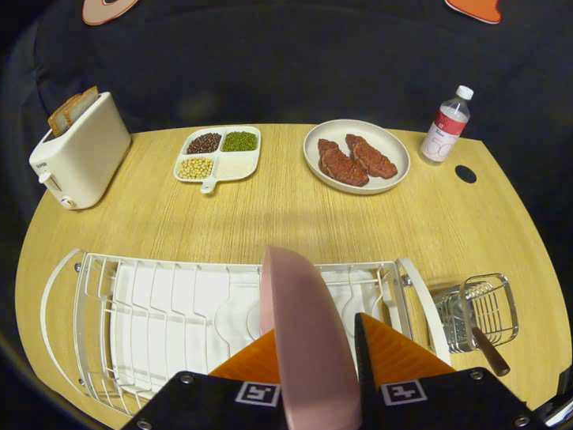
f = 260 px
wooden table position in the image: x=306, y=221
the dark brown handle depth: 0.143 m
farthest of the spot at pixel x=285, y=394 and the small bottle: the small bottle
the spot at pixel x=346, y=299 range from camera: 0.283 m
